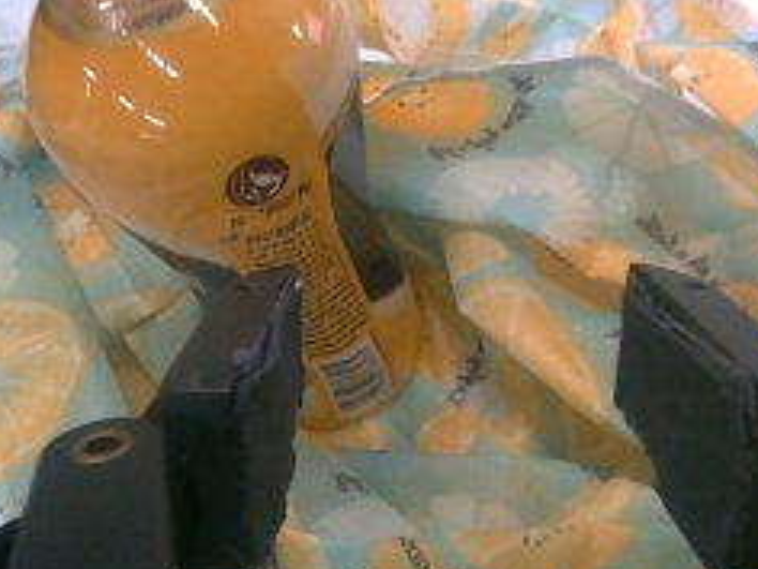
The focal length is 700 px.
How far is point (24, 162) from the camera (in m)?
0.217
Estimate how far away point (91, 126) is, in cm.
11.2
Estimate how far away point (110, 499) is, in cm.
6.0
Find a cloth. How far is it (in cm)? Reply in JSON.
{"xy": [611, 126], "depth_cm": 19.1}
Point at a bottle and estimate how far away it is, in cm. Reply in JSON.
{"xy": [194, 107], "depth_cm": 11.0}
